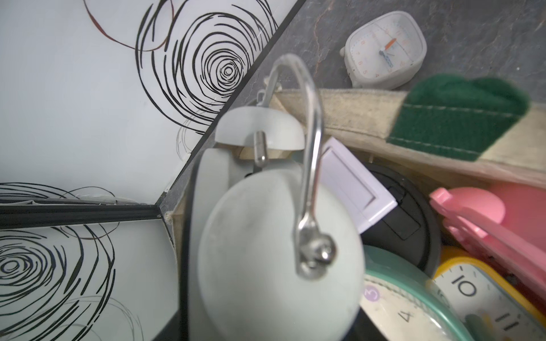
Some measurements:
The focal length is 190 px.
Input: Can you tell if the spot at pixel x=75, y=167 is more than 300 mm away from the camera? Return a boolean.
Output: true
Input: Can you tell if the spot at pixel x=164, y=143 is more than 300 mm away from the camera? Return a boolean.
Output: true
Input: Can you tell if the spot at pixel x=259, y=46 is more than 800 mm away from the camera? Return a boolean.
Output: false
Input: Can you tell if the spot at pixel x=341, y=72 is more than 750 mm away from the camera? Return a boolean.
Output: false
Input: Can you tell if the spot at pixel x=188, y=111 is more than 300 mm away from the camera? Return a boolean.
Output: true
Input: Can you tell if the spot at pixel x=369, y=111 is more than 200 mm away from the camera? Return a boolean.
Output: false
